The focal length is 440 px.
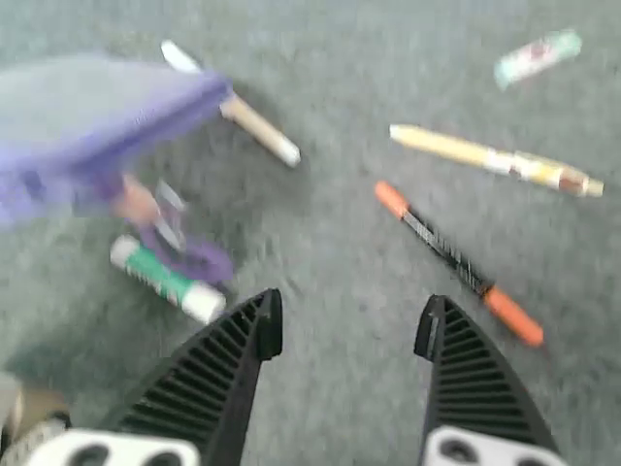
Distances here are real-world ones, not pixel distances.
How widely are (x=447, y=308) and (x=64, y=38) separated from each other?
0.376 m

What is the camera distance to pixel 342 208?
29.8cm

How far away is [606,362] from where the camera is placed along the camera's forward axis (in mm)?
263

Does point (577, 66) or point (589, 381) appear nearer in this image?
point (589, 381)

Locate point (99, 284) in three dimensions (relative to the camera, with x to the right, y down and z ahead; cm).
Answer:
(-14.8, 3.4, 29.5)

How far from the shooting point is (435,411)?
8.5 centimetres

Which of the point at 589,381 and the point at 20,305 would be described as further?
the point at 20,305

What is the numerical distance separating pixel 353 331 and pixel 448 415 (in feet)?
0.643

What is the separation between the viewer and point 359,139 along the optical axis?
31.1cm

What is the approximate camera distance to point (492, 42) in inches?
12.73

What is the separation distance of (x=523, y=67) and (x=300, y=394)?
267mm

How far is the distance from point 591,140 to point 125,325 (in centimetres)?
33.5

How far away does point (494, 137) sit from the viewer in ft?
0.996

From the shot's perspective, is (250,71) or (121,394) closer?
(121,394)

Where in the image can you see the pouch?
(88,116)

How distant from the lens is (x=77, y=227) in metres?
0.307

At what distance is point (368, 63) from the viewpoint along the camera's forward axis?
32.6 centimetres

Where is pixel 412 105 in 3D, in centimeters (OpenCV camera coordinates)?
(6.7, -9.2, 31.5)
